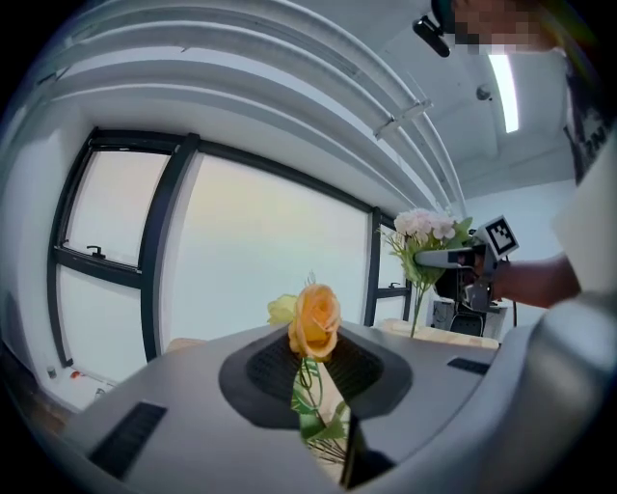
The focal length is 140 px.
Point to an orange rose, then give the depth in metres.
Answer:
[315, 322], 0.085 metres

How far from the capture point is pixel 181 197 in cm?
64.4

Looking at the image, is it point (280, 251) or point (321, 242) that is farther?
point (321, 242)

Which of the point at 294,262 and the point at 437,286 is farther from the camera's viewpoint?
the point at 294,262

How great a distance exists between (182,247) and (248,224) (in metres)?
0.40

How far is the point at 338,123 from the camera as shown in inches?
29.76

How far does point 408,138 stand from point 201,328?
69.55 inches

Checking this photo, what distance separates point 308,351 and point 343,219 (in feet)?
4.04

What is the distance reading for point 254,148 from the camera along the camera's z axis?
763 mm

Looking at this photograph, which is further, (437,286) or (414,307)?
(414,307)

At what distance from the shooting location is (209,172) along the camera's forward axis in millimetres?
725

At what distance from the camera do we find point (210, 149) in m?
0.68

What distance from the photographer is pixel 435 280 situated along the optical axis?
213mm

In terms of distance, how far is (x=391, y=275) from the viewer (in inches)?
61.34

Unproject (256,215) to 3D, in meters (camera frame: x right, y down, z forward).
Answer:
(-0.323, -0.198, 0.865)

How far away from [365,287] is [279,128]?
4.582 ft

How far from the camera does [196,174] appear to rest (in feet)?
2.24

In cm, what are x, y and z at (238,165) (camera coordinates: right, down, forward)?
(-45.4, -53.1, 81.3)
